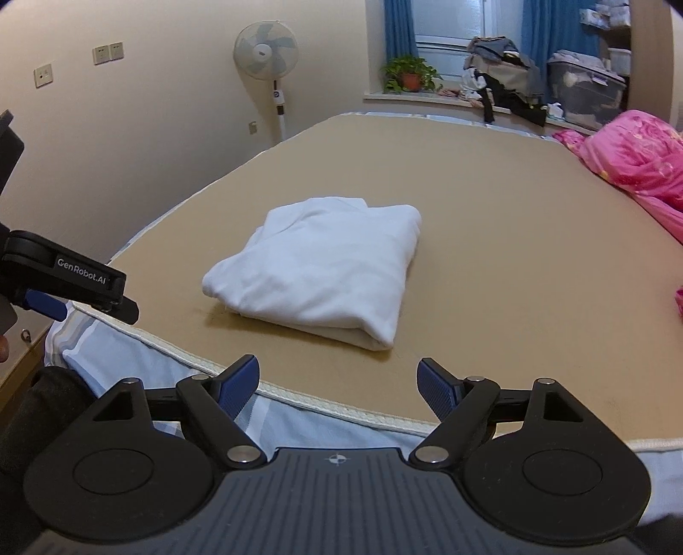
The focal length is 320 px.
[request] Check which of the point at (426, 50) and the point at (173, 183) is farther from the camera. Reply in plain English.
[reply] Comparing the point at (426, 50) with the point at (173, 183), the object at greater depth is the point at (426, 50).
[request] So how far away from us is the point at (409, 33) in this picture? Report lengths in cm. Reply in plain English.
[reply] From the lens, the point at (409, 33) is about 184 cm away.
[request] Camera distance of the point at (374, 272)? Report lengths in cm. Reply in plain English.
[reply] The point at (374, 272) has a depth from the camera of 38 cm.
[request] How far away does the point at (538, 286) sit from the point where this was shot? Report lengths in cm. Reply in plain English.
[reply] The depth at the point at (538, 286) is 40 cm.
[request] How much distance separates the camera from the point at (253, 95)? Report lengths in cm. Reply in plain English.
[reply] Looking through the camera, the point at (253, 95) is about 184 cm away.
